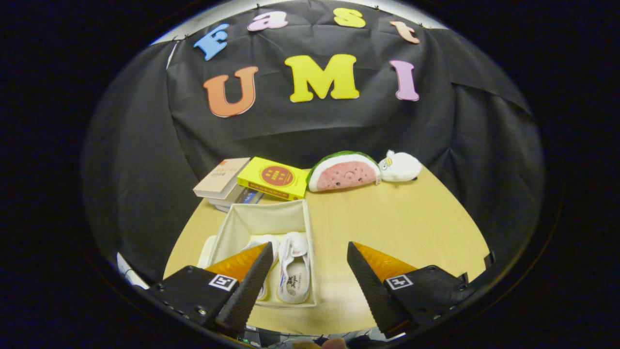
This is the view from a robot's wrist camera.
Which is nearer to the camera, would you say: the open storage box near (263, 228) or the watermelon plush near (343, 172)? Reply in plain English.
The open storage box is in front.
Is the spot at (357, 137) set back farther from the camera than the white plush toy near (401, 166)? Write 1 for yes and 0 for no.
1
Estimate the true distance between the watermelon plush near (343, 172) and the tabletop near (411, 228). Reply in plain English.
About 337 millimeters, straight-line.
the yellow book near (273, 178) vs the tabletop near (411, 228), which is further away
Reply in plain English.
The yellow book, it's more distant.
What's the additional depth of the spot at (356, 117) compared with the spot at (353, 165)? Reply in plain English.
It's 177 millimeters deeper.
How do the spot at (259, 76) and the spot at (431, 156) compare, which is closer to the camera? Reply in plain English.
Should be the spot at (259, 76).
Looking at this photo, what's the depth of the spot at (212, 166)? Reply in plain English.
The camera is 851 millimeters from the spot at (212, 166).
